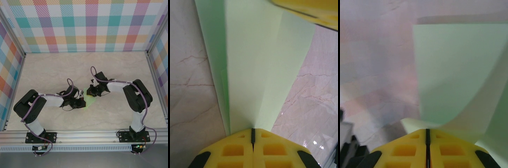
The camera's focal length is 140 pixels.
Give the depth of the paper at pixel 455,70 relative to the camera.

85mm

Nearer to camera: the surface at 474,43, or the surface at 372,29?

the surface at 474,43

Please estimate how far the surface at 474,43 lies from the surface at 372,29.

104mm

